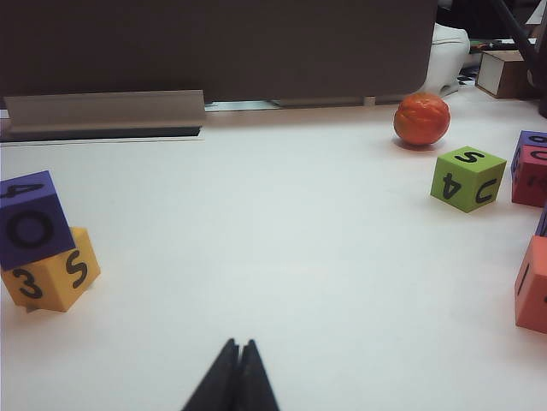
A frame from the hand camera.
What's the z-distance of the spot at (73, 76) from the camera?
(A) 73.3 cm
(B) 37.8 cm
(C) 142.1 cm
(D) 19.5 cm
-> (A) 73.3 cm
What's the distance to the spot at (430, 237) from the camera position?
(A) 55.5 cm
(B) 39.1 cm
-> (B) 39.1 cm
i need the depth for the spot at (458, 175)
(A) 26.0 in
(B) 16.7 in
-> (B) 16.7 in
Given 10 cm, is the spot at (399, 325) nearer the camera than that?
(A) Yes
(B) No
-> (B) No
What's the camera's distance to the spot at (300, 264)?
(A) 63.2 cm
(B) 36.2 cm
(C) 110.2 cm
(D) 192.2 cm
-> (B) 36.2 cm
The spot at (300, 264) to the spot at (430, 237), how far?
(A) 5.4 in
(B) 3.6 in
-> (A) 5.4 in
